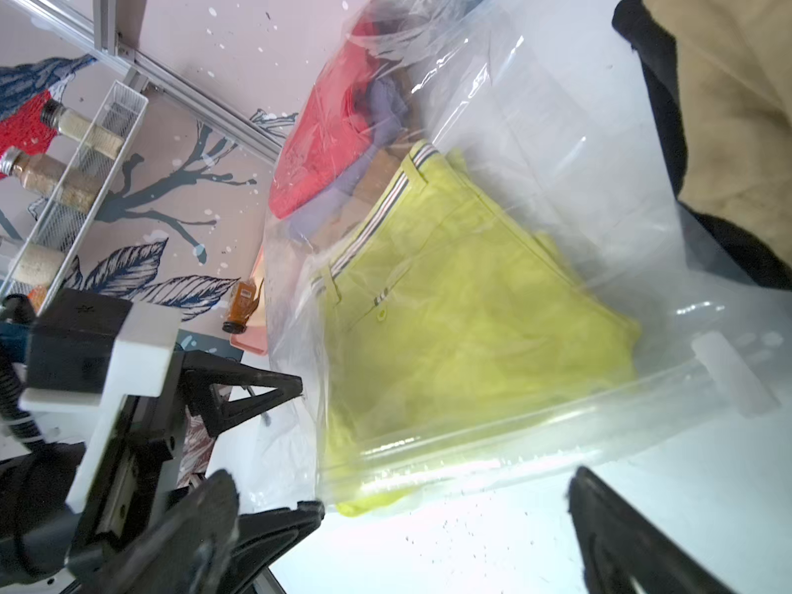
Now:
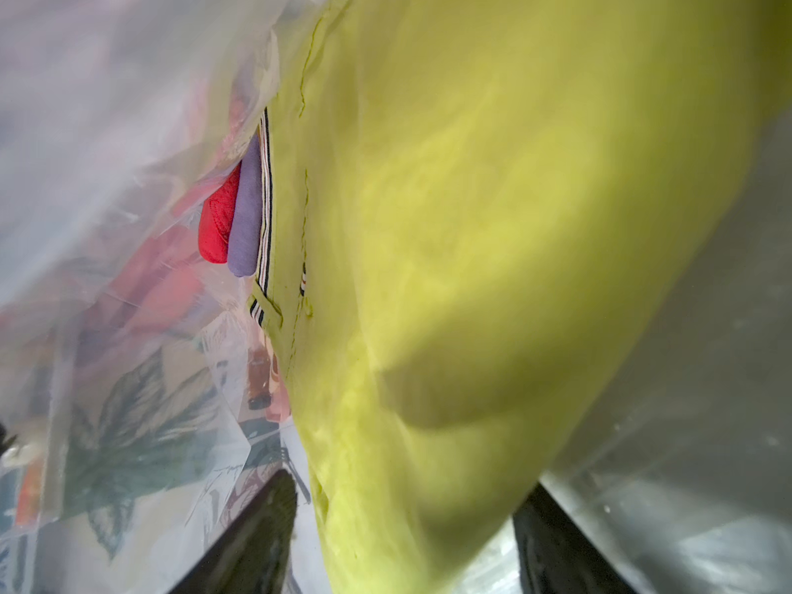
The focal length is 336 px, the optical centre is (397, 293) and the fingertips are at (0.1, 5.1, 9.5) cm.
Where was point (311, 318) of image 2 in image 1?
[382, 324]
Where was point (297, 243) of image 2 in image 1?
[385, 274]
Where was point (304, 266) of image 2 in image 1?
[387, 292]
